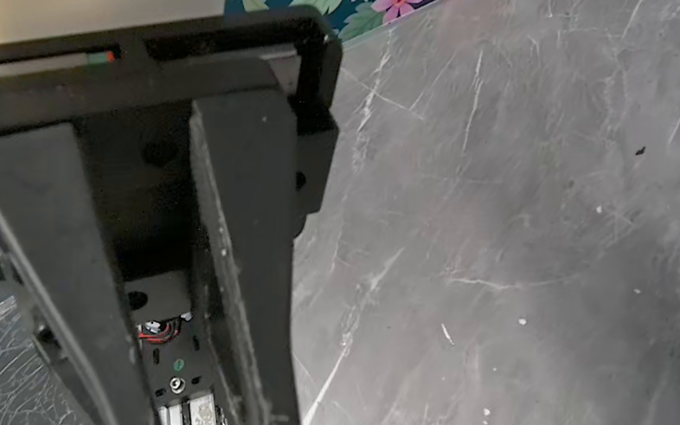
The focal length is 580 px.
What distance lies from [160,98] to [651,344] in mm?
394

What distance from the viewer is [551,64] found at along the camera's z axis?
59.2cm

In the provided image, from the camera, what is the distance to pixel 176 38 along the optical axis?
0.133 metres

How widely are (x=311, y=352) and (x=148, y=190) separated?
35.9 centimetres

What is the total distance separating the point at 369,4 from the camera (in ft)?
2.493

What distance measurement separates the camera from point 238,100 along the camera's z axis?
0.122m

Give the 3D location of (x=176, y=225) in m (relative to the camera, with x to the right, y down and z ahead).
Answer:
(-0.041, 0.003, 0.140)

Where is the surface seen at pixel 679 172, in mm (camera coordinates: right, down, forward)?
(238, -22, 490)

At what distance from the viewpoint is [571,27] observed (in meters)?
0.614

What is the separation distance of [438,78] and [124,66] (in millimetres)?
527

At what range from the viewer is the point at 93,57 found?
4.87 inches

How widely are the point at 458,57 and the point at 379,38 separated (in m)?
0.099

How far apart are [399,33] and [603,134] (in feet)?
0.811

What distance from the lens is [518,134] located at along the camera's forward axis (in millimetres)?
551

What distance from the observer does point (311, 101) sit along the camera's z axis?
5.86 inches

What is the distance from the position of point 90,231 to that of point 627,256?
43.3 centimetres

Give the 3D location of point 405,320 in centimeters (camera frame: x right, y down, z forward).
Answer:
(4.7, 8.1, 46.7)

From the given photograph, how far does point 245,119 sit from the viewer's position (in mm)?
120
